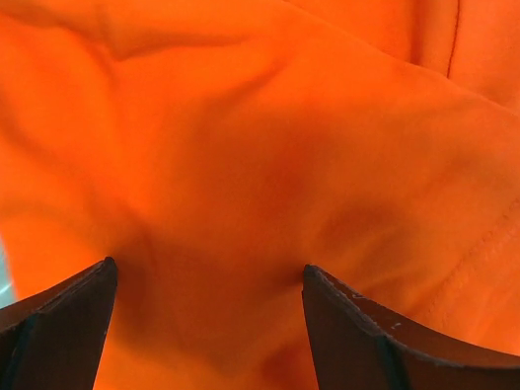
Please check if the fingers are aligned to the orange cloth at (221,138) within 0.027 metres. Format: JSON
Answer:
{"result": false}
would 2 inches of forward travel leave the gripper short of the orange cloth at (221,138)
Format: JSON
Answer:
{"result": false}
